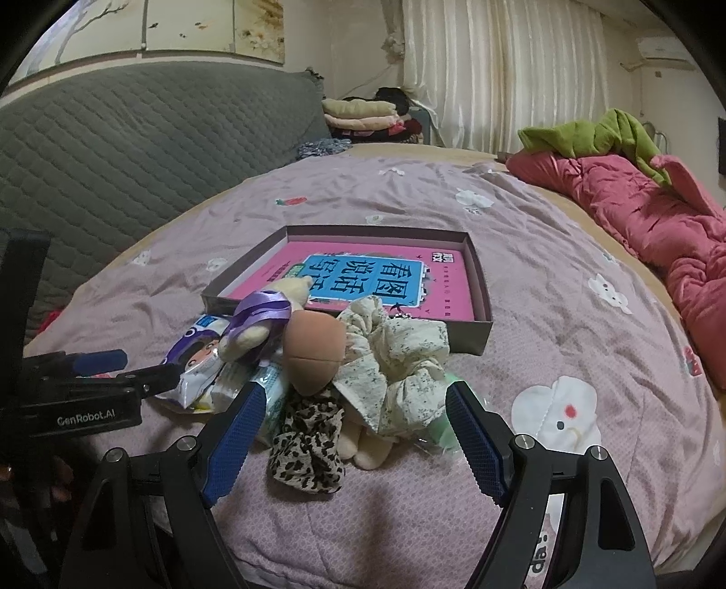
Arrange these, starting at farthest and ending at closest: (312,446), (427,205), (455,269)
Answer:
(427,205) → (455,269) → (312,446)

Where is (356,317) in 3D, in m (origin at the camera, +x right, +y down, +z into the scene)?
(-0.001, 0.005, 0.189)

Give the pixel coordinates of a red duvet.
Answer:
(658,227)

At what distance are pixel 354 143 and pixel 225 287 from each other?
1.723 m

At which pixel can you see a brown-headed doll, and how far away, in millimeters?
(313, 358), 157 millimeters

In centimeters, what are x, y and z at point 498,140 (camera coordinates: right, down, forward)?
(135.2, -163.6, 208.6)

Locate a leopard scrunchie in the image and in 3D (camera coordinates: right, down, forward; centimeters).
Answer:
(309, 444), at (-2.8, 7.5, 14.3)

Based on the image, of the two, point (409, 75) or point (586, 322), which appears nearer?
point (586, 322)

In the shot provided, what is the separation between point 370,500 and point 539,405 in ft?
0.492

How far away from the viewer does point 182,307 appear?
307 mm

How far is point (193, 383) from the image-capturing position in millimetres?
186

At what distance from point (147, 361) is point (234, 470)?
246 millimetres

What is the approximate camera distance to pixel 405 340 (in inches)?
6.39

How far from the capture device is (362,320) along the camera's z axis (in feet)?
0.624

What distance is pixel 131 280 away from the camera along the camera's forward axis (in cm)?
35.3

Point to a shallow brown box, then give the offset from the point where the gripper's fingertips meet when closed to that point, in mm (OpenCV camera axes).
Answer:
(481,290), offset (128, -57, 144)

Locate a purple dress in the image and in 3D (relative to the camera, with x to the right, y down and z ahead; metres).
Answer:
(257, 317), at (-0.059, 0.004, 0.157)

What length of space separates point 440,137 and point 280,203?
2423mm

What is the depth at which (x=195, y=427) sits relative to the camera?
0.609ft

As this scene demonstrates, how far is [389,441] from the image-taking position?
0.174m

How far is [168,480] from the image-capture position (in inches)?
2.08

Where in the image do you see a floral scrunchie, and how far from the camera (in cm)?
(395,358), 16.3 cm

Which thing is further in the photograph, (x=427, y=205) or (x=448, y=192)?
(x=448, y=192)
